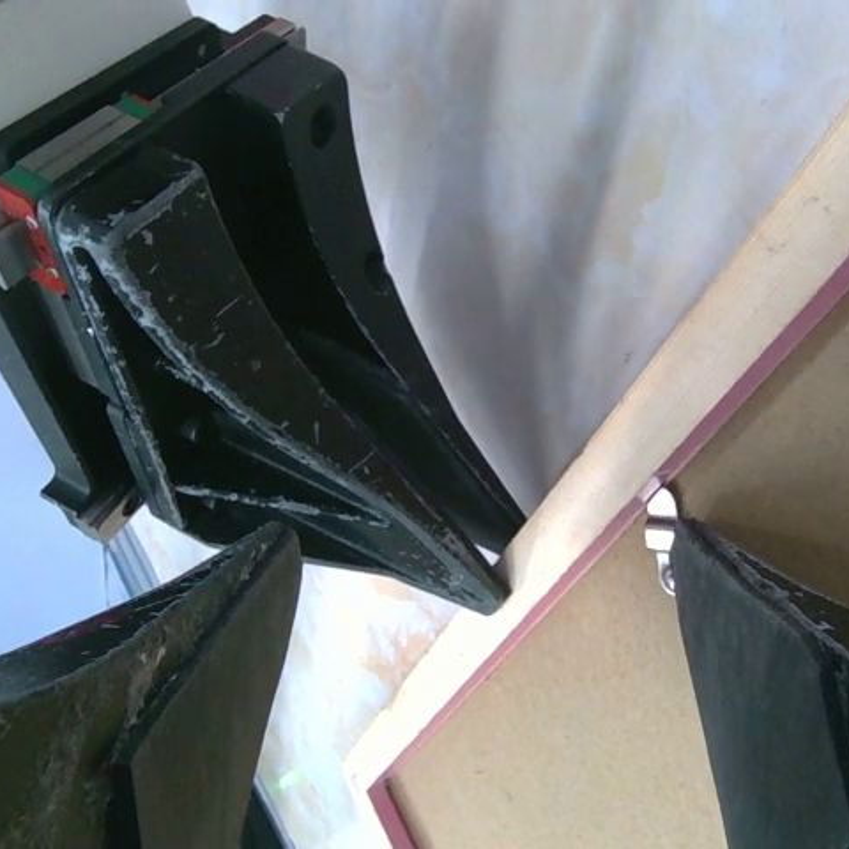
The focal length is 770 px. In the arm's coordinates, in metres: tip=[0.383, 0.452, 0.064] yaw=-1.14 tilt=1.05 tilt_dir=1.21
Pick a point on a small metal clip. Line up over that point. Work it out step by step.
Small metal clip: at (664, 503)
Where the gripper would land: (566, 513)
Error right in the picture ≈ 0.020 m
Error up in the picture ≈ 0.006 m
Picture right, in the arm's axes = (cos(yaw), sin(yaw)) = (cos(-1.14), sin(-1.14)) = (0.418, -0.909)
Picture up, in the arm's axes = (-sin(yaw), cos(yaw)) = (0.909, 0.418)
Move = error right × picture right + error up × picture up = 0.020 × (0.418, -0.909) + 0.006 × (0.909, 0.418) = (0.014, -0.016) m
Target = tip + move = (0.383, 0.452) + (0.014, -0.016) = (0.397, 0.436) m
Distance to move = √(0.014² + (-0.016)²) = 0.021 m
Lined up before moving (within 0.02 m)? 0.021 ≥ 0.02, so no
